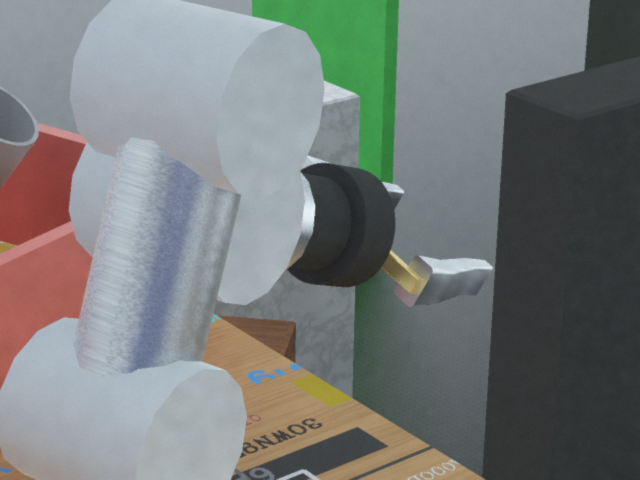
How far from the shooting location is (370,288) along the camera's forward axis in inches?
138.24

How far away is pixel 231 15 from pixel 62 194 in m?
0.44

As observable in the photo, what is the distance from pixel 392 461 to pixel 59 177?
0.36m

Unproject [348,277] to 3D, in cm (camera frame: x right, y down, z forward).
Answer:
(1.7, 2.3, 104.7)

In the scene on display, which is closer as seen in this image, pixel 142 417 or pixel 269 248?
pixel 142 417

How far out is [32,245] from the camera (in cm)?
108.4

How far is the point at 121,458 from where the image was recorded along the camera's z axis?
0.86 meters

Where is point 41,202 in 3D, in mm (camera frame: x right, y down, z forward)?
(-211, -28, 1300)

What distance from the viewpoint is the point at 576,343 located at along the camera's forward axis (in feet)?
5.81

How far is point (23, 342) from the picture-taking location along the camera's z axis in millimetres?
1091

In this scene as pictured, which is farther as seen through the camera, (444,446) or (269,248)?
(444,446)

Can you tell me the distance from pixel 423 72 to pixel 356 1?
1309 millimetres

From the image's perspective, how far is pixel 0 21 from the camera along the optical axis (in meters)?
5.22

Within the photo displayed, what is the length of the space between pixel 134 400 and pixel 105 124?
0.468 ft

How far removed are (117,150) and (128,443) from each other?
152 millimetres

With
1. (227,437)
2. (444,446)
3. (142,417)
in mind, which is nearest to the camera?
(142,417)

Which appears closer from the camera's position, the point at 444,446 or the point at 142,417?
the point at 142,417

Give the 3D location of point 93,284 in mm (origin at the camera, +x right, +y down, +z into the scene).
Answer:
(-117, 23, 889)

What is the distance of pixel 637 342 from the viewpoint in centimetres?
183.8

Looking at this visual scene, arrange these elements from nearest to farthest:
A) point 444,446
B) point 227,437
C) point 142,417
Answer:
point 142,417 < point 227,437 < point 444,446

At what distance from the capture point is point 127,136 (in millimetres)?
878

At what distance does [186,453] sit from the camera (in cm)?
88.3

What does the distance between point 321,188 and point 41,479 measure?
0.796 ft
